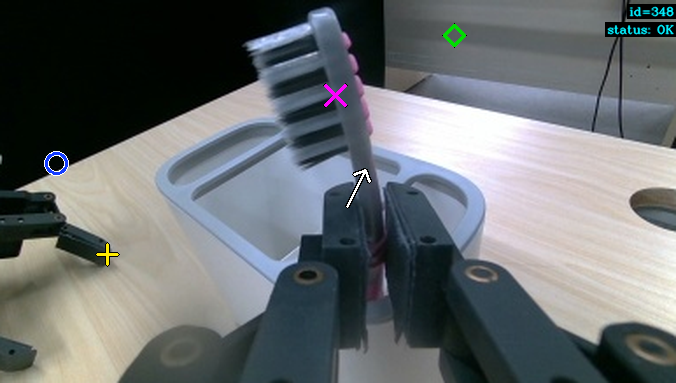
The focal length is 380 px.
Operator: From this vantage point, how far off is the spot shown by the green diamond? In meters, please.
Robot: 1.451 meters.
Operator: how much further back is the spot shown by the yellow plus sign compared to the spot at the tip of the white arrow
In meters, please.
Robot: 0.213 meters.
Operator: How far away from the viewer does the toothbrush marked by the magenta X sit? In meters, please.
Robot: 0.080 meters.
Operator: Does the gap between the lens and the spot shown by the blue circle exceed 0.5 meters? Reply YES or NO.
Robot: YES.
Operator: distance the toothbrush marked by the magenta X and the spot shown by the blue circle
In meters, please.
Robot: 1.177 meters.
